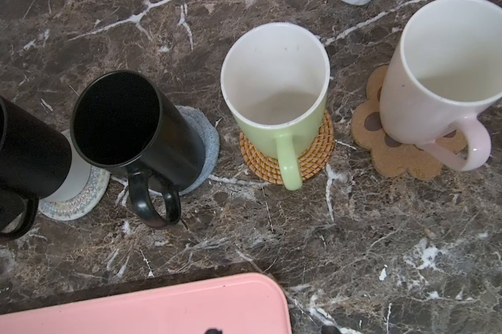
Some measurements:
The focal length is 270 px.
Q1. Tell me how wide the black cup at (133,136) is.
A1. I'd say 2.8 inches.

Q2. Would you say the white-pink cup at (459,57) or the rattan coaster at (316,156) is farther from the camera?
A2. The farther one is the rattan coaster.

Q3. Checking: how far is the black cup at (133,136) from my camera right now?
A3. Roughly 11.4 inches from the viewpoint.

